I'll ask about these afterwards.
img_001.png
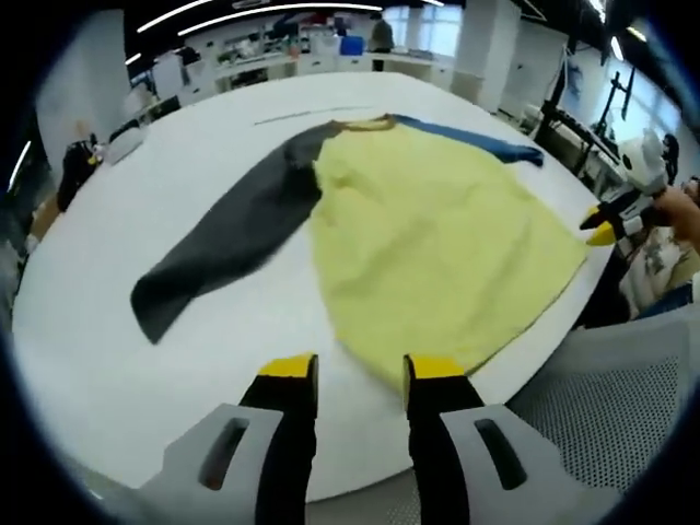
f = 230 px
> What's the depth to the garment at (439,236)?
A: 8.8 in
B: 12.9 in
A
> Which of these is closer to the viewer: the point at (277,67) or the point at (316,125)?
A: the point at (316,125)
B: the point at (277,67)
A
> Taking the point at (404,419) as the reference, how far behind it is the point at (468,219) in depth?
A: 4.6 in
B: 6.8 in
A
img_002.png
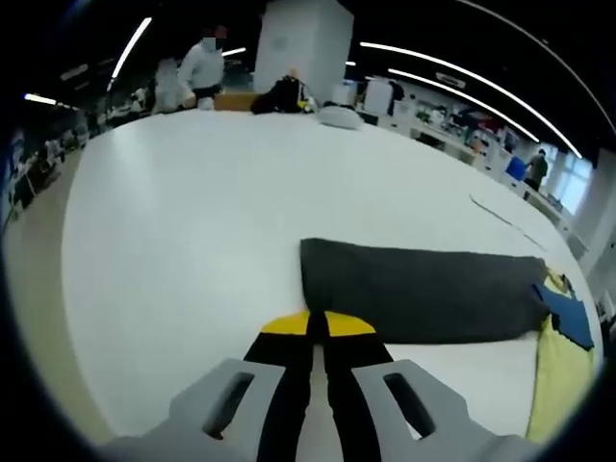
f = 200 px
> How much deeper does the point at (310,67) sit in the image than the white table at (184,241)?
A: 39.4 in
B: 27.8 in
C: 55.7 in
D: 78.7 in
D
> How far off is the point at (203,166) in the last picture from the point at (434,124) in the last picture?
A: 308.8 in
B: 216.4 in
B
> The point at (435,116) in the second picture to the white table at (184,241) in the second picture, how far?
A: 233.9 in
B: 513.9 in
A
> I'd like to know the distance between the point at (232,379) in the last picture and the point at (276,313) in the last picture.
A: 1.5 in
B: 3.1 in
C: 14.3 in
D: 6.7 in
B
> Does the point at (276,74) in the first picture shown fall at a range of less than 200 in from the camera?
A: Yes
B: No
A
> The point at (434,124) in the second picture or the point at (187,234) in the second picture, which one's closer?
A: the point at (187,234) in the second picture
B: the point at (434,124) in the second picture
A
